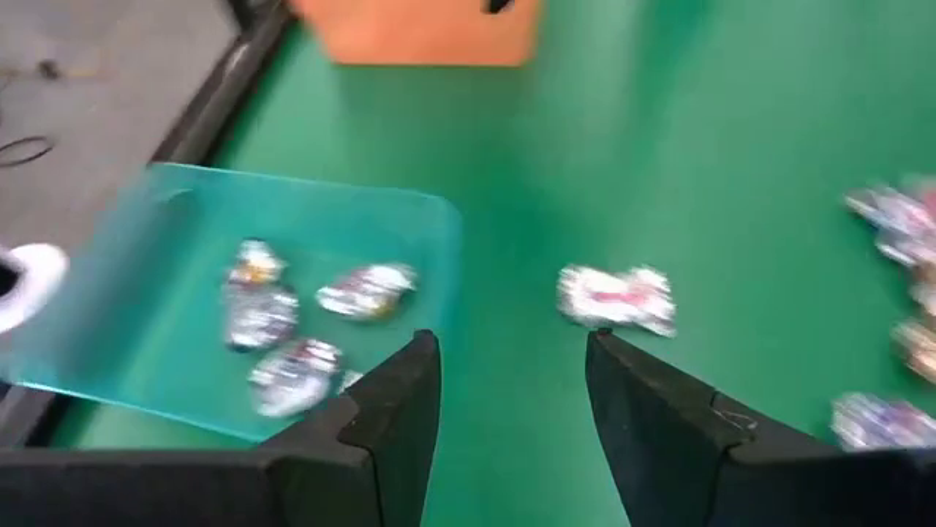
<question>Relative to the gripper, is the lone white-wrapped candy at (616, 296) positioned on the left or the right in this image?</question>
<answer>Right.</answer>
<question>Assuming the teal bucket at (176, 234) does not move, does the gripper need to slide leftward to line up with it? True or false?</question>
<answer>True.</answer>
